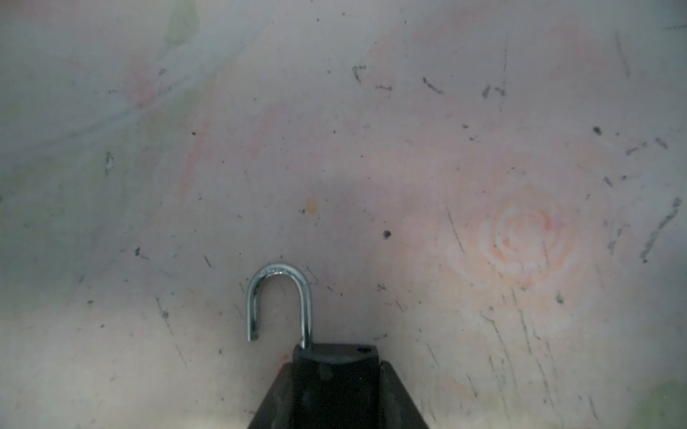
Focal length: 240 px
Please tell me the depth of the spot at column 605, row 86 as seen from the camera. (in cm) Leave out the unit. 9.8
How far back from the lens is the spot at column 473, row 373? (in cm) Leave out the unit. 9.8
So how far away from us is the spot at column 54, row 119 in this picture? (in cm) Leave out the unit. 9.9
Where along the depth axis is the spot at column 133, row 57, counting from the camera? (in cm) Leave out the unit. 9.9
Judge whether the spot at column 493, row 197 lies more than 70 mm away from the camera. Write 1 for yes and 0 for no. 1
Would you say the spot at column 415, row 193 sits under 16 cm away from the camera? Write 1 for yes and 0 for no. 1
